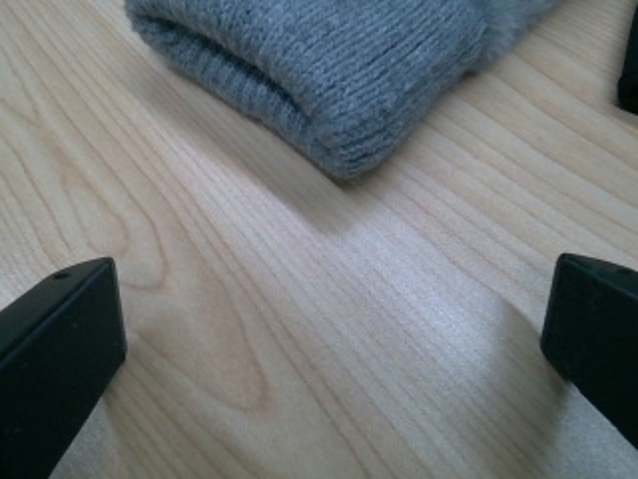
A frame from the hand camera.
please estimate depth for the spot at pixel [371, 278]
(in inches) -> Around 4.1 in.
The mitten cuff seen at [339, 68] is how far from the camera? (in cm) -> About 9.7 cm from the camera.
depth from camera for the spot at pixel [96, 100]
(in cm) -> 12.6 cm, roughly.
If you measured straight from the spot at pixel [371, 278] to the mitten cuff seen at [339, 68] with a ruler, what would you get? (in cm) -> It's about 4.9 cm.
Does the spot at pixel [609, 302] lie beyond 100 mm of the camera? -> No.
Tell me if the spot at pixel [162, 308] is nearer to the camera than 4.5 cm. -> No.
